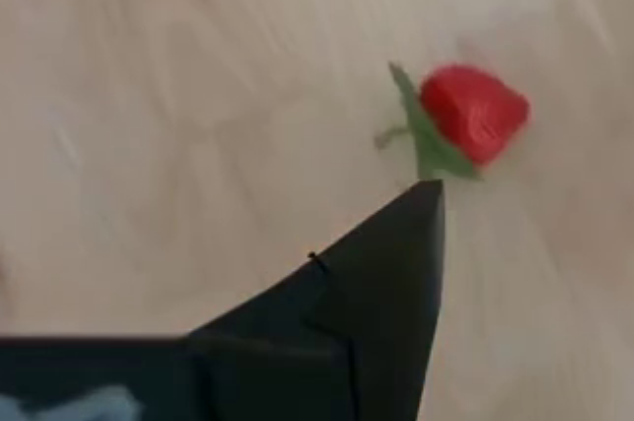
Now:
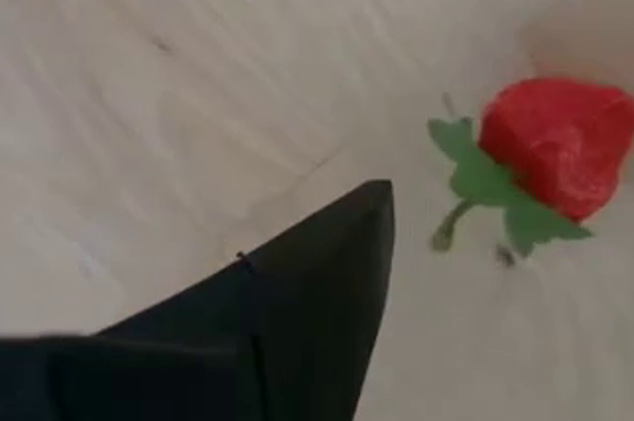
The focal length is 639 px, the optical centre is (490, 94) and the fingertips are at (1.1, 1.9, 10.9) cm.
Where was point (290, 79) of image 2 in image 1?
[285, 35]
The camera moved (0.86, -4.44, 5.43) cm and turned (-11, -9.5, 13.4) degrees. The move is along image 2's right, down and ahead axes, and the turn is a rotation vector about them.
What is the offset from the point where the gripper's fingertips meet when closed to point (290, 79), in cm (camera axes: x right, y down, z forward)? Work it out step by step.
Same point in image 1: (285, 35)
Lens distortion: small
Corrected for the turn = (285, 35) rotated by (11, 9.5, -13.4) degrees = (370, -49)
Disparity in y = -49 − 79 = -128 px
Pixels from centre = -49 − 94 = -143 px
Depth = (focal length × move down − pixels from centre × move ahead) / disparity = (639 × (-4.44) − (-143) × 5.43) / (-128) = (-2837.16 − (-776.49)) / (-128) = -2060.67 / (-128) = 16.1 cm
Right of the camera = (x − centre x) × depth / focal length = (290 − 490) × 16.1 / 639 = -5.0 cm
Down from the camera = (y − centre y) × depth / focal length = (79 − 94) × 16.1 / 639 = -0.4 cm
From the fingertips = (right, down, depth) − fingertips = (-5.0, -0.4, 16.1) − (1.1, 1.9, 10.9) = (-6.1, -2.3, 5.2) cm
Is that point where the fingertips would close? no
